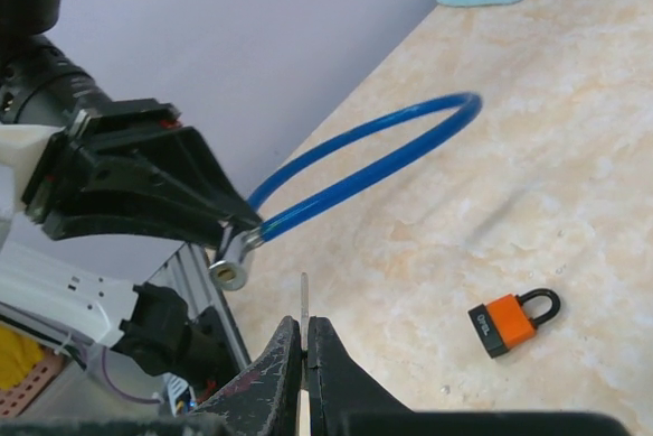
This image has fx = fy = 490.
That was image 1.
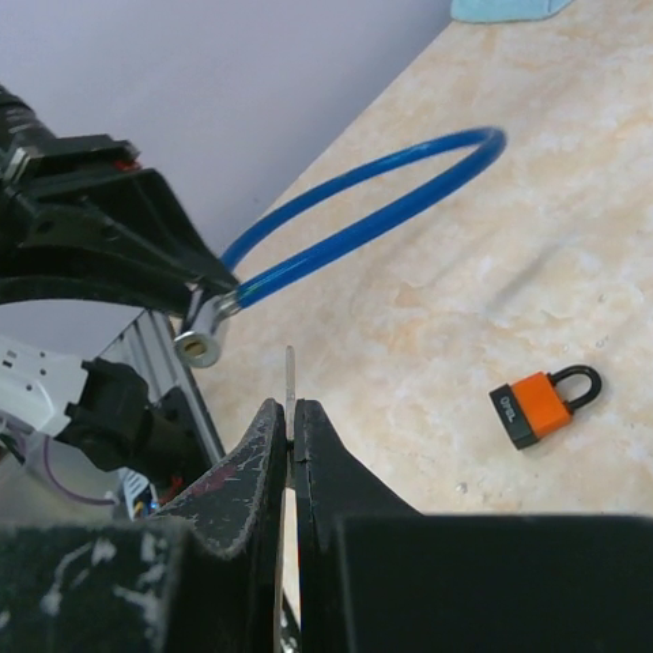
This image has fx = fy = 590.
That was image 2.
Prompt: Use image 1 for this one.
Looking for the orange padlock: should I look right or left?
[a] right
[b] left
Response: a

